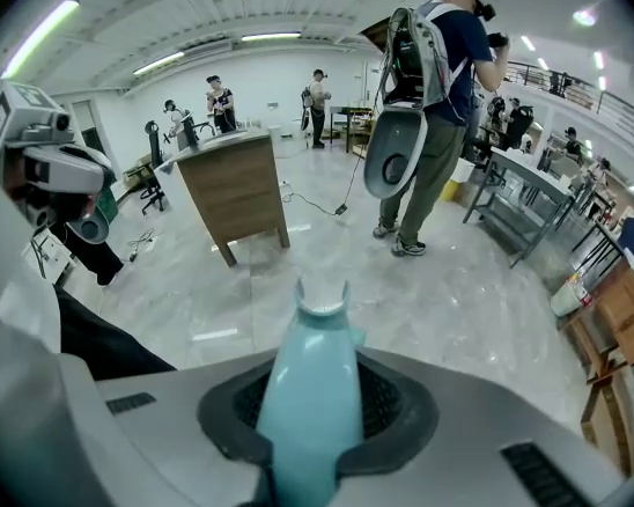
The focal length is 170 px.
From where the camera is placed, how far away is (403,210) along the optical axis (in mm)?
1586

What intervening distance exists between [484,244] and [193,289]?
2370 mm

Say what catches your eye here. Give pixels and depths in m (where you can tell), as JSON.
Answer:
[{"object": "backpack", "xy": [434, 72]}, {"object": "teal handle", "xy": [310, 350]}, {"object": "wooden desk", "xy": [237, 188], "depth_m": 0.854}]

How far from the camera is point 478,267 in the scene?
40.93 inches

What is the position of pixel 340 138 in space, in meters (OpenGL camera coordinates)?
(0.581, 2.910, -3.963)

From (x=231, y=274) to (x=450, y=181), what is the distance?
2.348 metres

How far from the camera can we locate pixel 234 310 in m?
0.927

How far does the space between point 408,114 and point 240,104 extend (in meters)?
4.900

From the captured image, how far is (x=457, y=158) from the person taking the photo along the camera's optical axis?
26.18 inches

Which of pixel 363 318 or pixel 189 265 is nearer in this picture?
pixel 363 318

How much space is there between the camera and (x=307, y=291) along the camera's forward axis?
3.302 ft

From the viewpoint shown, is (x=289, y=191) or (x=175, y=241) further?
(x=289, y=191)

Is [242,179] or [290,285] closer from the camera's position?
[242,179]

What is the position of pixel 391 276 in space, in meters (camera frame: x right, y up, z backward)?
(0.472, -0.142, -1.050)

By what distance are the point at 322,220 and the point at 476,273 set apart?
1.295 meters

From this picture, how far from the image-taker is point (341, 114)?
2858 mm

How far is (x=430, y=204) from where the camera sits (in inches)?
34.35

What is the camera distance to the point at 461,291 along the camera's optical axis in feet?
3.029
